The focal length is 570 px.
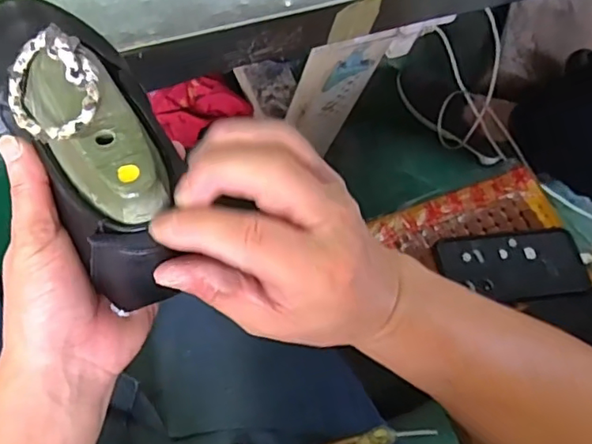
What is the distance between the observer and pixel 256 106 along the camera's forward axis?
1.187 metres

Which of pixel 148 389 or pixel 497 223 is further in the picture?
pixel 497 223

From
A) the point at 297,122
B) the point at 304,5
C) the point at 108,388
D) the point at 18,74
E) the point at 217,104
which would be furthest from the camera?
the point at 217,104

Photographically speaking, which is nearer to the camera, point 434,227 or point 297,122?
point 434,227

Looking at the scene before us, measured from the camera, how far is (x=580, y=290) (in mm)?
716

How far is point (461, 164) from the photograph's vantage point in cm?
138.5

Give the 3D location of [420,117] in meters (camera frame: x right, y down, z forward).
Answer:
(0.286, -0.253, 1.403)

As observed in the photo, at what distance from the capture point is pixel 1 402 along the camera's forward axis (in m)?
0.270

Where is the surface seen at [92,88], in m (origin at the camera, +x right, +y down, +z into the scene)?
(-0.096, -0.063, 0.252)

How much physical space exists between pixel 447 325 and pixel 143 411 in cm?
33.4

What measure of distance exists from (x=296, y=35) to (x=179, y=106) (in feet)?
2.518

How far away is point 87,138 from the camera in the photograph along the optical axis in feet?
0.833

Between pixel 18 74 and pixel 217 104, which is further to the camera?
pixel 217 104

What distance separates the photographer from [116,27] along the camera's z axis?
433mm

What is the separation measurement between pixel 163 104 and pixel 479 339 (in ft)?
3.277

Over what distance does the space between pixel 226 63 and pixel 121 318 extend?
0.873 feet

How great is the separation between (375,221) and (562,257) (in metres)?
0.217

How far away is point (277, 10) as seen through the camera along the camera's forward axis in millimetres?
464

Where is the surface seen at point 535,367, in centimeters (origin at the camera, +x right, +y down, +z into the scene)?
(12.2, 7.5, 32.6)

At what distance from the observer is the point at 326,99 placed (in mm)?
935

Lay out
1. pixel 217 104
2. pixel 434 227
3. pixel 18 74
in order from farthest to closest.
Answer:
1. pixel 217 104
2. pixel 434 227
3. pixel 18 74

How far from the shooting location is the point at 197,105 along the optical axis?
1204 mm

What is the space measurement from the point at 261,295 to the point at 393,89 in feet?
3.863
